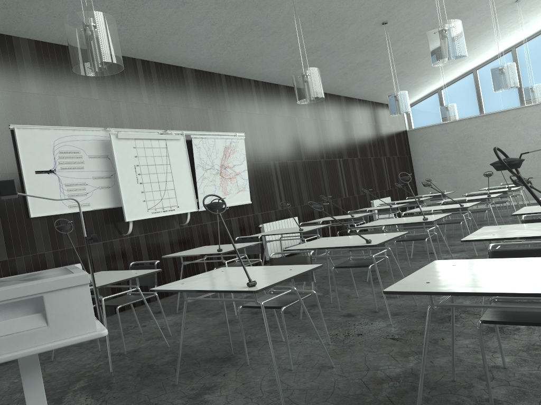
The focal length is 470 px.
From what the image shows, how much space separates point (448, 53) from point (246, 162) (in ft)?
13.1

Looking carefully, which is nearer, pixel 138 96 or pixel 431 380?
pixel 431 380

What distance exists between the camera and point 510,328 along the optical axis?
322 centimetres

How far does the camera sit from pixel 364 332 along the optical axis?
3599 mm

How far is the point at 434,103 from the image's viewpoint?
45.1ft

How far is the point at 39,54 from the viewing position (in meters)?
5.31

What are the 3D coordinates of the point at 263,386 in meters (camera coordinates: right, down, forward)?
(-0.04, 1.13, 2.86)

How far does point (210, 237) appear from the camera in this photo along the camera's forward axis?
22.9ft

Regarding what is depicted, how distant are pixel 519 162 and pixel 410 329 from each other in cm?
211

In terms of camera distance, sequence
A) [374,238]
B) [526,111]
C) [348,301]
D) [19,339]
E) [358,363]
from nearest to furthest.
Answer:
[19,339] < [358,363] < [374,238] < [348,301] < [526,111]

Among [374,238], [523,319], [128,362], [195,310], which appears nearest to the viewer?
[523,319]

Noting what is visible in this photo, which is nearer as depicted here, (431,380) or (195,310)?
(431,380)

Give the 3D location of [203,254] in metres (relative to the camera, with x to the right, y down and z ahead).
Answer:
(-0.68, 0.53, 4.76)

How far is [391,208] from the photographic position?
8102mm

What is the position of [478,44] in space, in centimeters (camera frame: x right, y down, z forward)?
(501, -380, 1125)

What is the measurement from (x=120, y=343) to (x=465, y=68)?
11834mm

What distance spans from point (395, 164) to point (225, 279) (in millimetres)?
10810

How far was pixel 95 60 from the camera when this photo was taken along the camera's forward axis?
331 centimetres

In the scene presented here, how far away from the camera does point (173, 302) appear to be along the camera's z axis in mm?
5813

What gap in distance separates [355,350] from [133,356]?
72.0 inches

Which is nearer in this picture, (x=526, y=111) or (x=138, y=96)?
(x=138, y=96)

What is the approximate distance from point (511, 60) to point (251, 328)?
11.7m

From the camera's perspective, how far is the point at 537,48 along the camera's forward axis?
12.1 m
